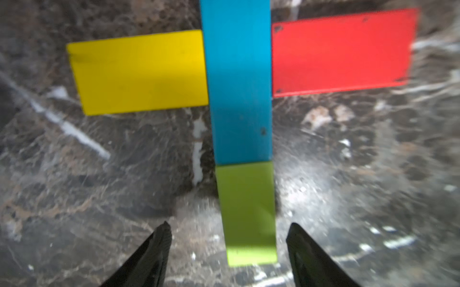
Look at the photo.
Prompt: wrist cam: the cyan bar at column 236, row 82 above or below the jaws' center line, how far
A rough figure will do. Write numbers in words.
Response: up by eight centimetres

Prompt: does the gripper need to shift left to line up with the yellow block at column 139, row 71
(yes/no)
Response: yes

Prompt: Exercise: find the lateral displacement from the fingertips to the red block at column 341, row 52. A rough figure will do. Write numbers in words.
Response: right by five centimetres

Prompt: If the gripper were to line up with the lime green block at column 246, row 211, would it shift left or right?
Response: right

